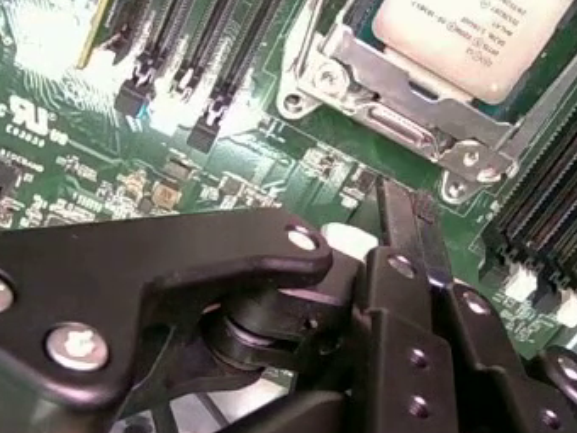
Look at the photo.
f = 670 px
How far from the camera would you say the cpu cover @ x=347, y=51 is? A rough figure will do. Use a full sentence. In camera coordinates, the cpu cover @ x=347, y=51 has a depth of 18 cm.
Can you tell how much farther the camera is from the surface at x=194, y=106 than from the surface at x=63, y=299? A rough figure will do. Use a full sentence. From the viewpoint, the surface at x=194, y=106 is farther than the surface at x=63, y=299 by approximately 11 cm.
Identify whichever of the surface at x=285, y=78 and the surface at x=382, y=216 lies farther from the camera. Use a full sentence. As for the surface at x=285, y=78 and the surface at x=382, y=216, the farther away is the surface at x=285, y=78.
